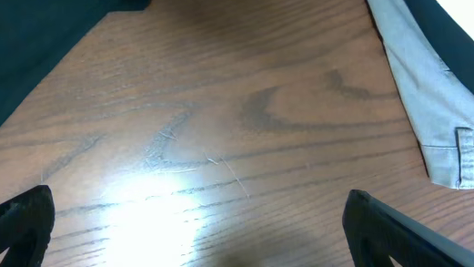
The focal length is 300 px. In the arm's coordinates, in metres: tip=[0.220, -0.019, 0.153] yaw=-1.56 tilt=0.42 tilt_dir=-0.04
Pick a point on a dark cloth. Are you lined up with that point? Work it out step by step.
Dark cloth: at (467, 60)
Going straight down, the gripper lands at: (195, 142)
Gap right in the image ≈ 0.209 m
Gap up in the image ≈ 0.069 m
Image right, in the arm's axes = (cos(yaw), sin(yaw)) = (cos(-1.56), sin(-1.56)) = (0.011, -1.000)
Image up, in the arm's axes = (-sin(yaw), cos(yaw)) = (1.000, 0.011)
Move = gap right × image right + gap up × image up = 0.209 × (0.011, -1.000) + 0.069 × (1.000, 0.011) = (0.071, -0.208) m
New position = tip + move = (0.220, -0.019) + (0.071, -0.208) = (0.291, -0.227) m
Length of the move = √(0.071² + (-0.208)²) = 0.220 m
Lined up (within 0.02 m)? 0.220 ≥ 0.02, so no
